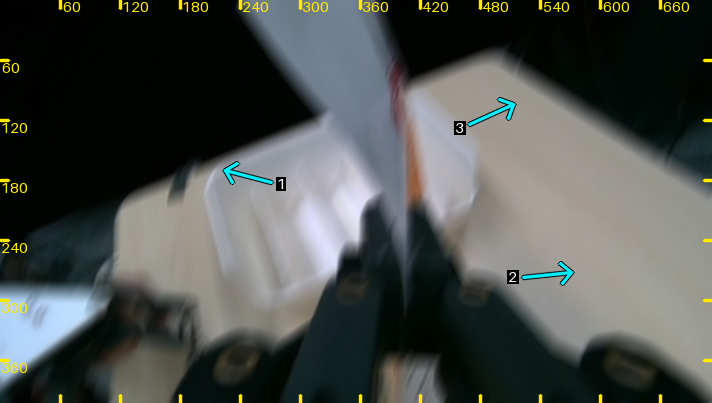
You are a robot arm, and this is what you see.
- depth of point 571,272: 13.0 inches
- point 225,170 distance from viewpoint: 14.3 inches
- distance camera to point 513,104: 19.4 inches
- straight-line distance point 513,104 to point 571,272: 10.0 inches
